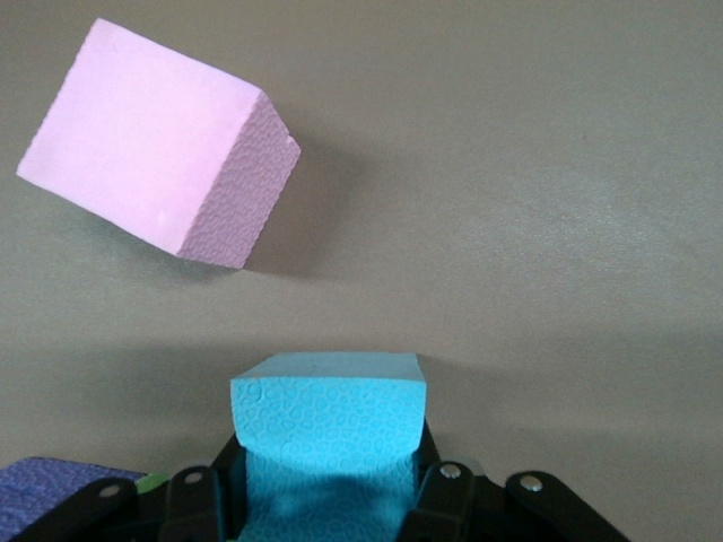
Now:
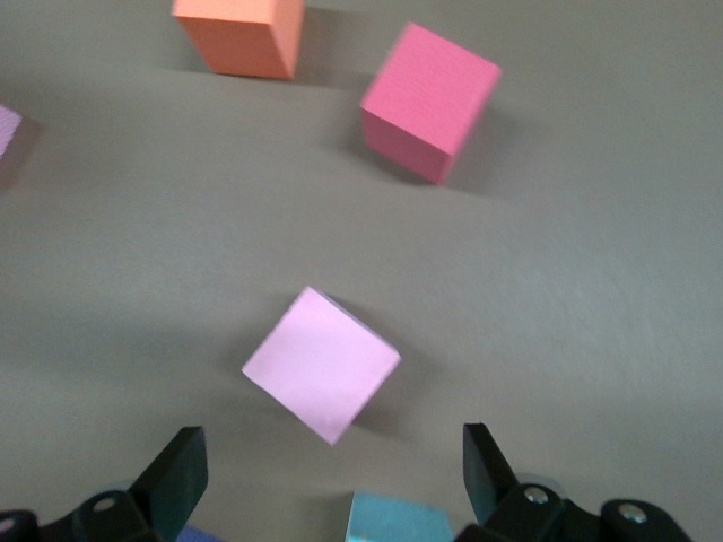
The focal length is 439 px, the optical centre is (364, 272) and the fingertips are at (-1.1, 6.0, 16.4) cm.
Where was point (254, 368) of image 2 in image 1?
[35, 166]
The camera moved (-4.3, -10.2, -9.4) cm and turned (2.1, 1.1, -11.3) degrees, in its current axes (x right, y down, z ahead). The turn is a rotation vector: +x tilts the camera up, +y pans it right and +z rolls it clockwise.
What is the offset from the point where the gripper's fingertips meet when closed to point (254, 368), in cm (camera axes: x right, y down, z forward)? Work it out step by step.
Same point in image 1: (35, 166)
Lens distortion: small
With the camera's turn undone = (35, 166) rotated by (-2.1, -1.1, 11.3) degrees = (51, 118)
Disparity in y = 118 - 368 = -250 px
Pixels from centre = 118 - 272 = -154 px
Depth = (focal length · move down - pixels from centre · move ahead) / disparity = (439 · (-10.2) - (-154) · (-9.4)) / (-250) = (-4477.8 - 1447.6) / (-250) = -5925.4 / (-250) = 23.7 cm
Right of the camera = (x - centre x) · depth / focal length = (254 - 364) · 23.7 / 439 = -5.9 cm
Down from the camera = (y - centre y) · depth / focal length = (368 - 272) · 23.7 / 439 = 5.2 cm
Offset = (right, down, depth) - fingertips = (-5.9, 5.2, 23.7) - (-1.1, 6.0, 16.4) = (-4.8, -0.8, 7.3) cm
Between the fingers? no
